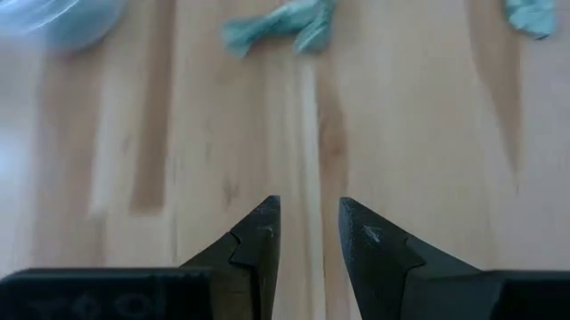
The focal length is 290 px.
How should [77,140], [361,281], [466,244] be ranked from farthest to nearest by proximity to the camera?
[77,140] → [466,244] → [361,281]

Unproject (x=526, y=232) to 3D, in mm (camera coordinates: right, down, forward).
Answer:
(124, 36, 147)

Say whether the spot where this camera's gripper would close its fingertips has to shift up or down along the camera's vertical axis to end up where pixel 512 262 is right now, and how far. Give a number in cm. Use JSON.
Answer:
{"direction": "down", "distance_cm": 3.2}

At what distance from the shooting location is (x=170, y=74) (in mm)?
176

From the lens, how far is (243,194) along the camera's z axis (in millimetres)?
159

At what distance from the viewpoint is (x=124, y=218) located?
0.525 ft

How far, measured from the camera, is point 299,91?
0.555 feet

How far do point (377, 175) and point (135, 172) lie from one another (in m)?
0.136

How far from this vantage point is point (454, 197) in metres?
0.153

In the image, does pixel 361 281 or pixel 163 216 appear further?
pixel 163 216

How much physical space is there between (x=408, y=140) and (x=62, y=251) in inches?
7.93

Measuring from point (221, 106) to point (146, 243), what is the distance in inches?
3.44

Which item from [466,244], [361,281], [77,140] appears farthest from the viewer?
[77,140]

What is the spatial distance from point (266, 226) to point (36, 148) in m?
0.173

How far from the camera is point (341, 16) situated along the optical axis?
0.177 meters

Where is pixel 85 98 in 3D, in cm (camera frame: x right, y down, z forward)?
(-12.4, -4.0, 17.6)

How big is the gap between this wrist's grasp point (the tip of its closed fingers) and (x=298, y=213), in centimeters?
4.7

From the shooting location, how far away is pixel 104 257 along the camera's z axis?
6.16 inches

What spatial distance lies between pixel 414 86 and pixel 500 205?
0.259 ft

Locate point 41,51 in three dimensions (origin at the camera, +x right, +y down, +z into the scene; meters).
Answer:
(-0.158, -0.072, 0.184)

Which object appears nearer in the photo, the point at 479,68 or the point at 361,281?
the point at 361,281

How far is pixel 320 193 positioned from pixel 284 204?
0.067 ft

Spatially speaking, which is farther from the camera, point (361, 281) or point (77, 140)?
point (77, 140)

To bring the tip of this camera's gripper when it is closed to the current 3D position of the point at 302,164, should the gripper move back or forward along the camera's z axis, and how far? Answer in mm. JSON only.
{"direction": "forward", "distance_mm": 51}

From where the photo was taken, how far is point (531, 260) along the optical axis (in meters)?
0.145

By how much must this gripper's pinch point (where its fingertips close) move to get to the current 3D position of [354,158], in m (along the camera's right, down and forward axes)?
(0.027, -0.021, 0.050)

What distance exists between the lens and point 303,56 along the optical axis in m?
0.173
